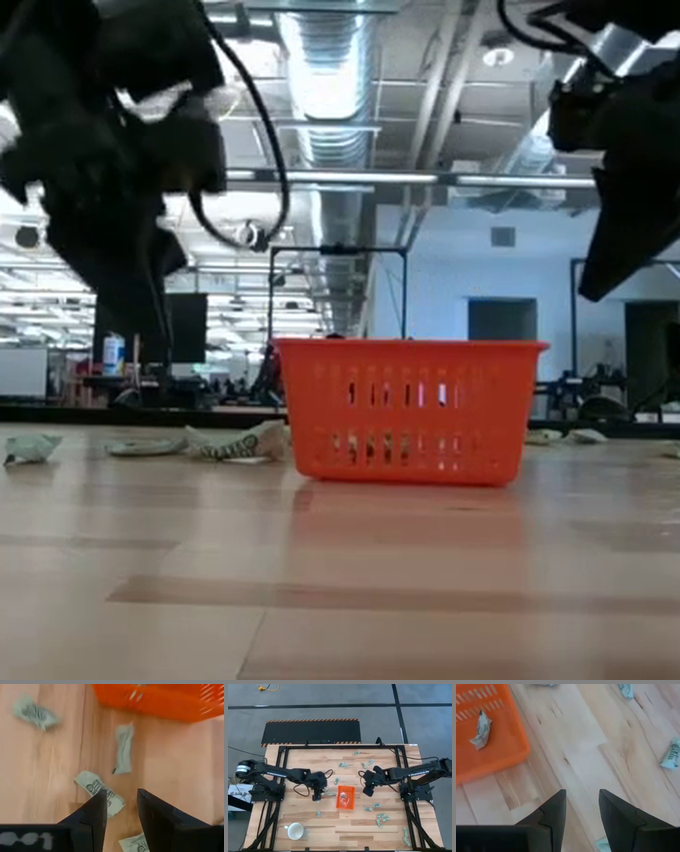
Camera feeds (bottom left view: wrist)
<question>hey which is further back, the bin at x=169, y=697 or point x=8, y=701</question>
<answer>Point x=8, y=701.</answer>
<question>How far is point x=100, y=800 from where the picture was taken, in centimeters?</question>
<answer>8 centimeters.</answer>
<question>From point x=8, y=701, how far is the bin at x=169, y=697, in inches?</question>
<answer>7 inches.</answer>
